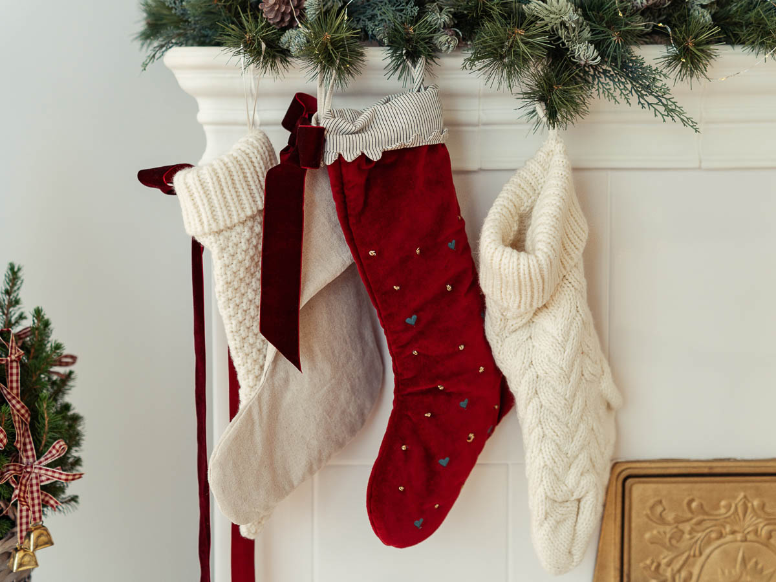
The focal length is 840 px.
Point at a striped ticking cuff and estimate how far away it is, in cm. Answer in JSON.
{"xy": [384, 125], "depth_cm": 88.0}
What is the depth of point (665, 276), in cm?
100.7
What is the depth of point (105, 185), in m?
1.166
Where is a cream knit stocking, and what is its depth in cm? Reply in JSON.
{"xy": [551, 352], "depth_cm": 90.1}
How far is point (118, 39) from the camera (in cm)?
114.1
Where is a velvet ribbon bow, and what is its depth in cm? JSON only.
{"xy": [287, 228], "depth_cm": 88.2}
